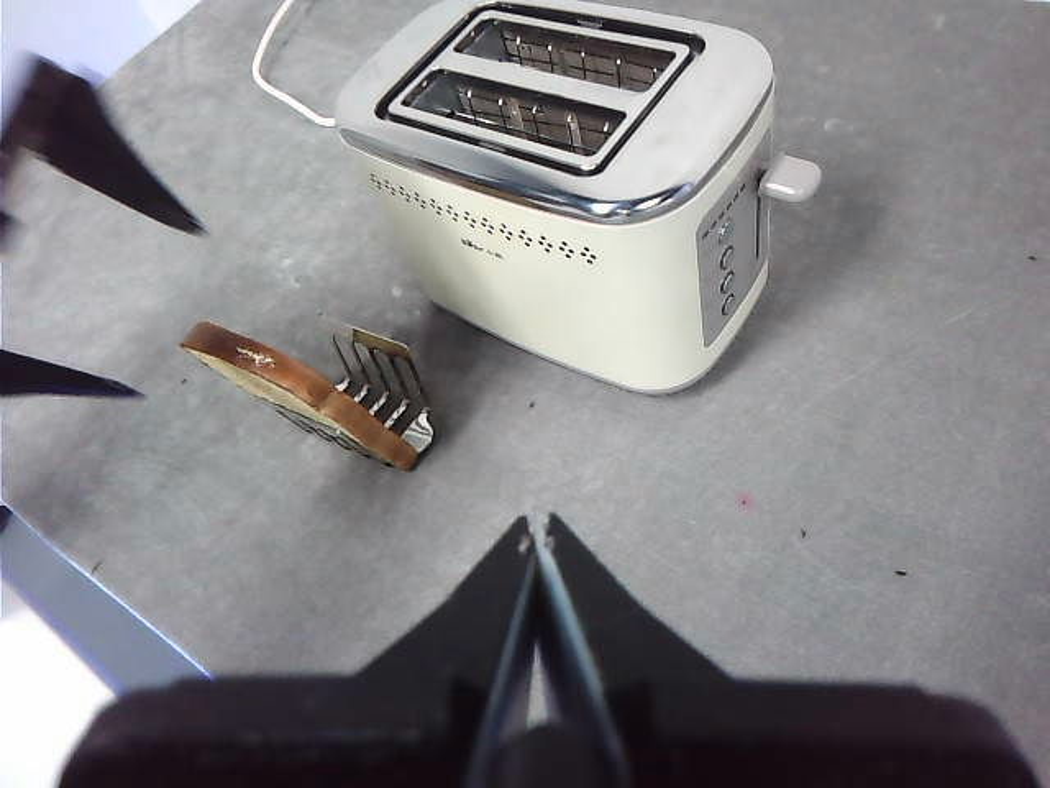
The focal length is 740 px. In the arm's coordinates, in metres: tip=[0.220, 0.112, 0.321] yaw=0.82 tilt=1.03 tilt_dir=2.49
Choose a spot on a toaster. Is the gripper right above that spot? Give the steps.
Toaster: at (558, 214)
Where the gripper would land: below the picture
Error right in the picture ≈ -0.012 m
Error up in the picture ≈ 0.246 m
Picture right, in the arm's axes = (cos(yaw), sin(yaw)) = (cos(0.82), sin(0.82)) = (0.682, 0.731)
Picture up, in the arm's axes = (-sin(yaw), cos(yaw)) = (-0.731, 0.682)
Move = error right * picture right + error up * picture up = -0.012 * (0.682, 0.731) + 0.246 * (-0.731, 0.682) = (-0.188, 0.159) m
New position = tip + move = (0.220, 0.112) + (-0.188, 0.159) = (0.032, 0.271) m
Length of the move = sqrt((-0.188)^2 + 0.159^2) = 0.246 m
Lined up (within 0.02 m)? 0.246 >= 0.02, so no
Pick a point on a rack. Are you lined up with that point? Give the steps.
Rack: at (386, 384)
Where the gripper would land: below the picture
Error right in the picture ≈ -0.164 m
Error up in the picture ≈ 0.283 m
Picture right, in the arm's axes = (cos(yaw), sin(yaw)) = (cos(0.82), sin(0.82)) = (0.682, 0.731)
Picture up, in the arm's axes = (-sin(yaw), cos(yaw)) = (-0.731, 0.682)
Move = error right * picture right + error up * picture up = -0.164 * (0.682, 0.731) + 0.283 * (-0.731, 0.682) = (-0.319, 0.073) m
New position = tip + move = (0.220, 0.112) + (-0.319, 0.073) = (-0.099, 0.185) m
Length of the move = sqrt((-0.319)^2 + 0.073^2) = 0.327 m
Lined up (within 0.02 m)? 0.327 >= 0.02, so no
